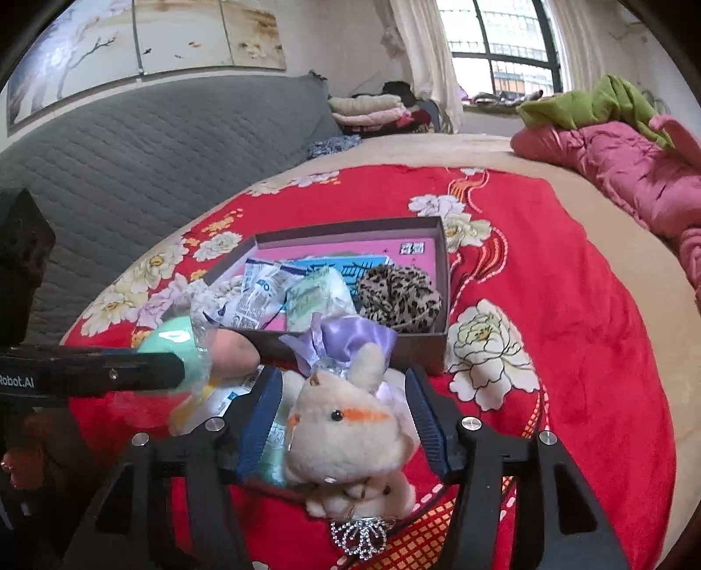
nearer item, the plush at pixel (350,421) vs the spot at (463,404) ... the plush at pixel (350,421)
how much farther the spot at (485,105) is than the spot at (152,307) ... 1.547m
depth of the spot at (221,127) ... 0.802m
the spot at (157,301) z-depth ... 0.354m
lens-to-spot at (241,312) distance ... 0.235m
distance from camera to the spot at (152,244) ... 0.619m
